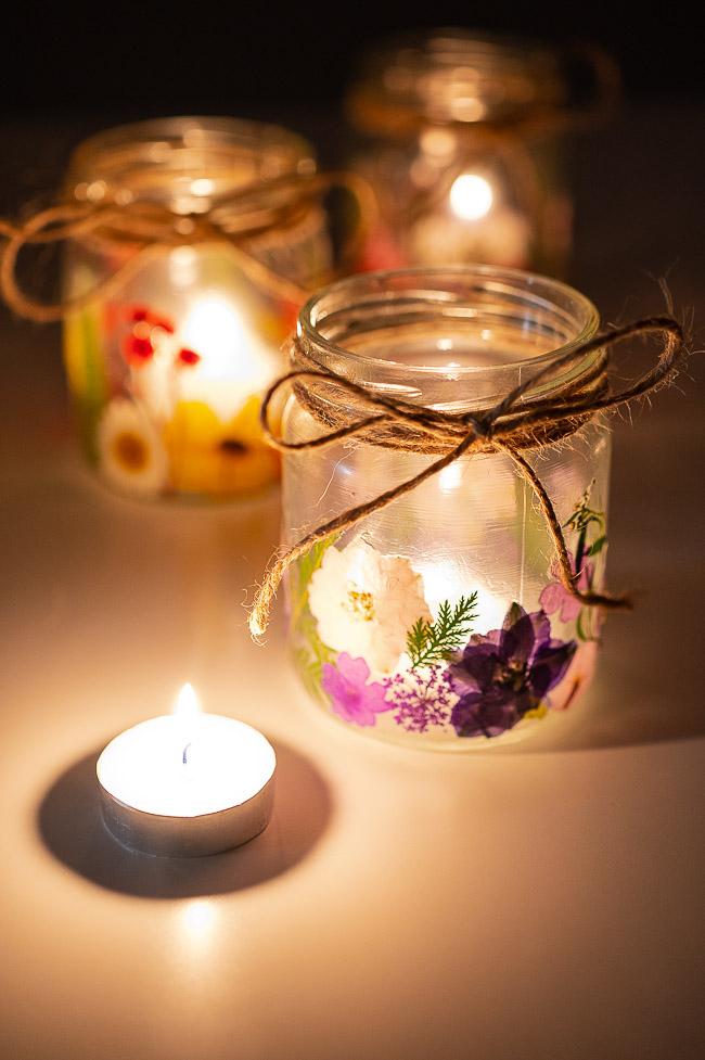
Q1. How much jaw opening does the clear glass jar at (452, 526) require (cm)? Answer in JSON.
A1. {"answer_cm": 7}

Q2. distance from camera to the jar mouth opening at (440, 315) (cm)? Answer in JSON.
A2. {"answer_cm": 54}

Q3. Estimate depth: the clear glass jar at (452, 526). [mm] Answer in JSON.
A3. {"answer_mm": 474}

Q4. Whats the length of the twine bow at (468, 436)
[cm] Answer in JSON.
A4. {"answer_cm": 10}

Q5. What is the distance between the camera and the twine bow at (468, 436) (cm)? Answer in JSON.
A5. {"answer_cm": 45}

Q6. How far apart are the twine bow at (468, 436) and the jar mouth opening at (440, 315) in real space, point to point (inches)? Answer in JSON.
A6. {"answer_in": 4}

